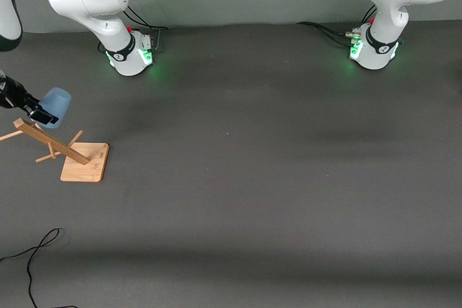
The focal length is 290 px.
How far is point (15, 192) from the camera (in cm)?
110.9
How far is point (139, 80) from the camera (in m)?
1.26
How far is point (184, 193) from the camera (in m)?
1.08
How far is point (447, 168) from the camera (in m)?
1.06
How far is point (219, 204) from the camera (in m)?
1.06
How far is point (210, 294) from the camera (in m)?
0.95
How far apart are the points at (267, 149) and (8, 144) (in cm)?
103.8
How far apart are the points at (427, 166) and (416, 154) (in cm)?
5.8
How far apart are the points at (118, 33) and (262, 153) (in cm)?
68.8
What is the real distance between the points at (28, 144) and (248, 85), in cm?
91.4
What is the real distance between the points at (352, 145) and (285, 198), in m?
0.33
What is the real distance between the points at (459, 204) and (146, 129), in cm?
117.8
